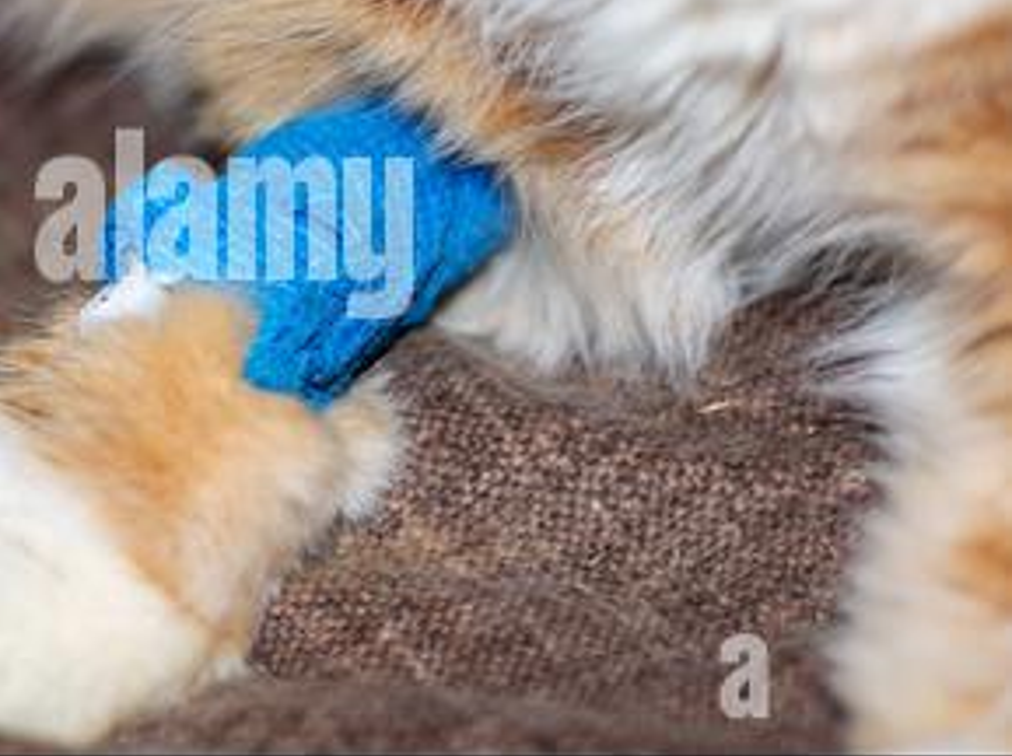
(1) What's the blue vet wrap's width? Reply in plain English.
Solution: The blue vet wrap is roughly 3.2 centimetres across.
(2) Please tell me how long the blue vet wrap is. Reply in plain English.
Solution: In the real world, the longest dimension of the blue vet wrap is about 4.6 centimetres.
